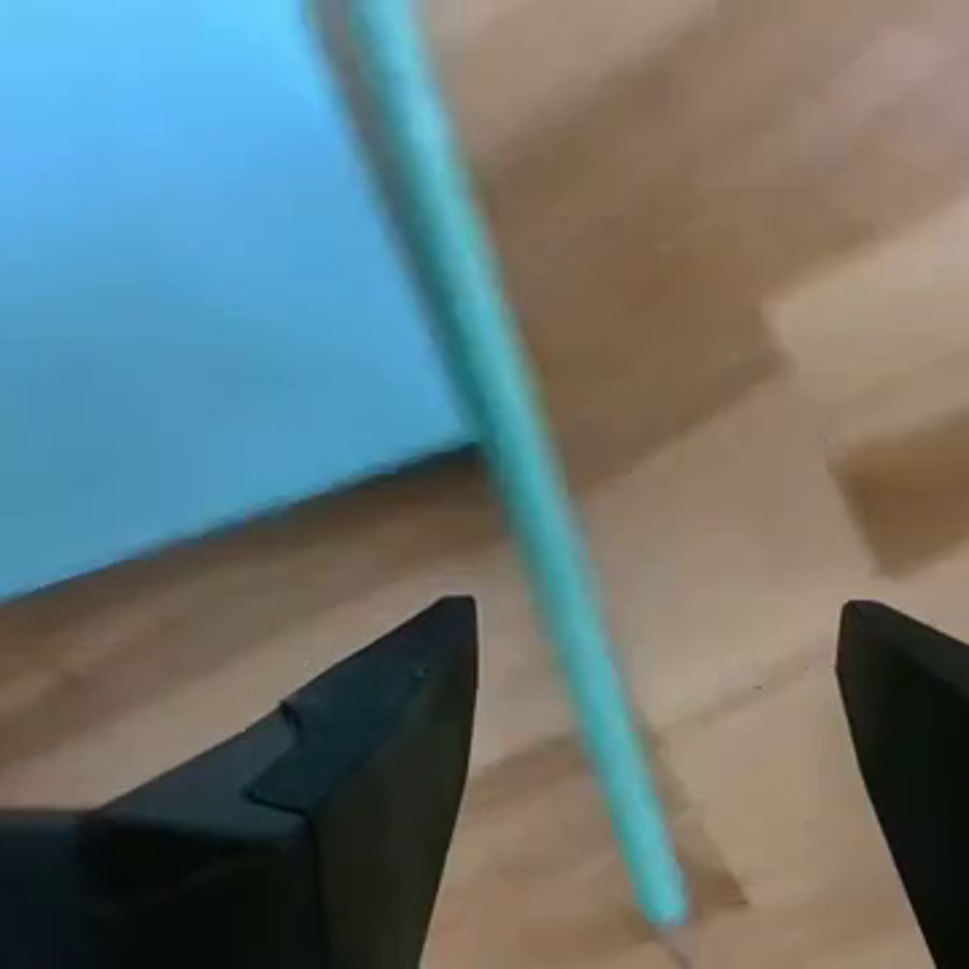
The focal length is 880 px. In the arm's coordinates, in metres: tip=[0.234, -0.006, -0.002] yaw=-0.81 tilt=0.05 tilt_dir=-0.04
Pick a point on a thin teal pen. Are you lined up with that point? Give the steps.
Thin teal pen: pixel (510, 458)
Where the gripper would land: (659, 581)
Offset right in the picture ≈ -0.021 m
Offset up in the picture ≈ 0.020 m
Picture right, in the arm's axes = (cos(yaw), sin(yaw)) = (cos(-0.81), sin(-0.81)) = (0.689, -0.724)
Picture up, in the arm's axes = (-sin(yaw), cos(yaw)) = (0.724, 0.689)
Move = offset right × picture right + offset up × picture up = -0.021 × (0.689, -0.724) + 0.020 × (0.724, 0.689) = (0.000, 0.029) m
New position = tip + move = (0.234, -0.006) + (0.000, 0.029) = (0.234, 0.023) m
Length of the move = √(0.000² + 0.029²) = 0.029 m
Lined up (within 0.02 m)? 0.029 ≥ 0.02, so no
